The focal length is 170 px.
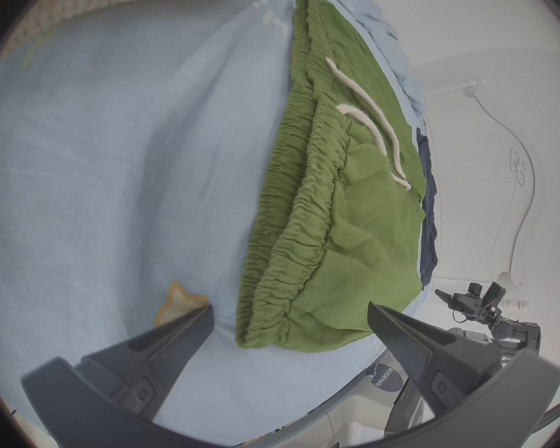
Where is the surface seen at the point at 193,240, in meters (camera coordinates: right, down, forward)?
(-0.041, 0.008, 0.076)

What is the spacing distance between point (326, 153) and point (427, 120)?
1.383 metres

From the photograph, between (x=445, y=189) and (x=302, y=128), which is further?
(x=445, y=189)

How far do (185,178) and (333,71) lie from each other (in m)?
0.148

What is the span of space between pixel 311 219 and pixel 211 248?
0.054m

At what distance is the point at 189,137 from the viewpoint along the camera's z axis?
2.88 inches

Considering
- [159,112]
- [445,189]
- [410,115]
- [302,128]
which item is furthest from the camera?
[445,189]

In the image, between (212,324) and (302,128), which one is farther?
(302,128)

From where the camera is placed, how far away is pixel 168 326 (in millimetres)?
58

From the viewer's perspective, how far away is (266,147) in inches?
4.01

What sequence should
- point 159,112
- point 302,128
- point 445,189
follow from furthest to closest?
point 445,189, point 302,128, point 159,112

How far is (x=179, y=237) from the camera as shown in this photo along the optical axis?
0.072m

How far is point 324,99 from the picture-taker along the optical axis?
101 mm

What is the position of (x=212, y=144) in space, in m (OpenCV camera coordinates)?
(-0.036, -0.041, 0.081)

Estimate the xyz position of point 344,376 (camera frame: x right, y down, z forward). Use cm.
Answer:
(7.9, 19.5, 15.9)

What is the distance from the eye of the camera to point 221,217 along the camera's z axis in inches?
3.36

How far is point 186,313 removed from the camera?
69mm

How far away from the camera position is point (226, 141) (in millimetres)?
86

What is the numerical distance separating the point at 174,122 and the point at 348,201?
0.116m

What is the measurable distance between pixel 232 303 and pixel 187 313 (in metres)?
0.025

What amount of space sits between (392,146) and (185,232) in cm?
23.1

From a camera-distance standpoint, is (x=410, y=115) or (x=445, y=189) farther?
(x=445, y=189)

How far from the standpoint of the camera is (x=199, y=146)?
0.077 meters
